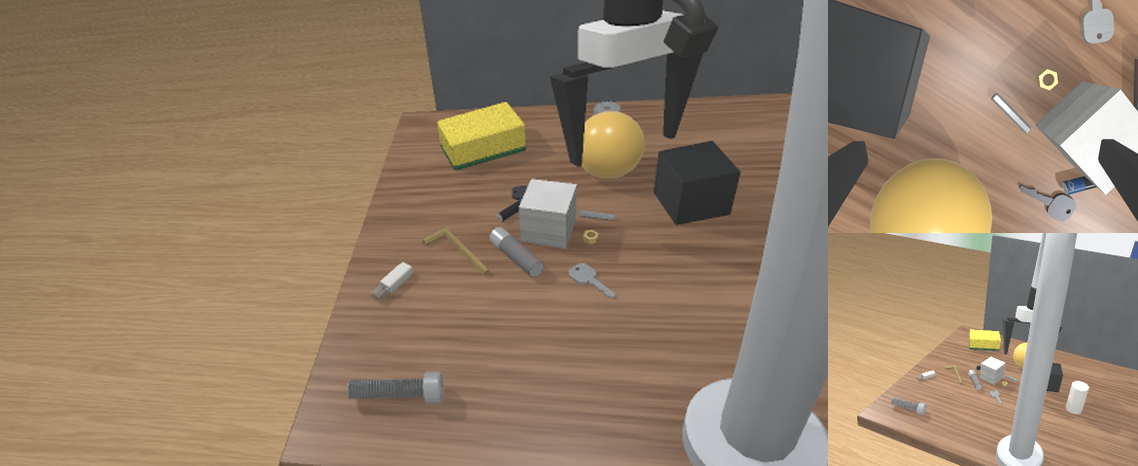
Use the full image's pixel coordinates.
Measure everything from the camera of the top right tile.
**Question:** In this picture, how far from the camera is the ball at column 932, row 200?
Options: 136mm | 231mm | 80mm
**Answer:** 136mm

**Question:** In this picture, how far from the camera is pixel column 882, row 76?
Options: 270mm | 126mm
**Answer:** 126mm

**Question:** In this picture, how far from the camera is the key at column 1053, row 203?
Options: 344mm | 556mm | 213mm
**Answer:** 213mm

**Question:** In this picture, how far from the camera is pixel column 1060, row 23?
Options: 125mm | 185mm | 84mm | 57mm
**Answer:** 185mm

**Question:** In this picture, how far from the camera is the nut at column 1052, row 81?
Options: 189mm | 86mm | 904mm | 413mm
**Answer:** 189mm

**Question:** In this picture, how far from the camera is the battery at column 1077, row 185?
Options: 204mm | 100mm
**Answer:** 204mm

